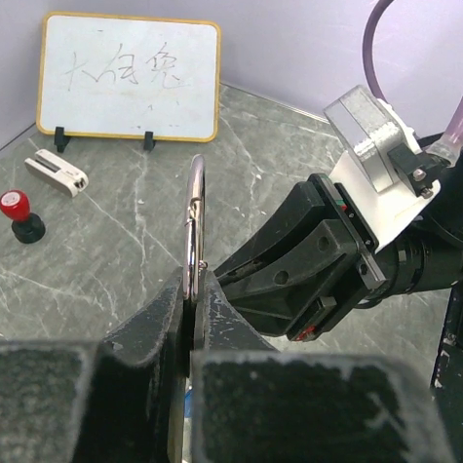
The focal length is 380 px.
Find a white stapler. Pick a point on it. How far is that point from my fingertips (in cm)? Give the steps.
Where the fingertips would meet: at (215, 279), depth ≈ 14.9 cm
White stapler: at (50, 168), depth ≈ 59.4 cm
Ahead = object depth − fingertip depth = 59.4 − 14.9 = 44.5 cm
Right of the fingertips ≈ -25.5 cm
Down from the fingertips ≈ -11.8 cm
Distance = √(ahead² + right² + down²) = √(44.5² + (-25.5)² + (-11.8)²) = 52.6 cm
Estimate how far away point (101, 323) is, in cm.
47.0
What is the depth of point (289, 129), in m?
0.70
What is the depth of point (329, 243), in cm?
20.4
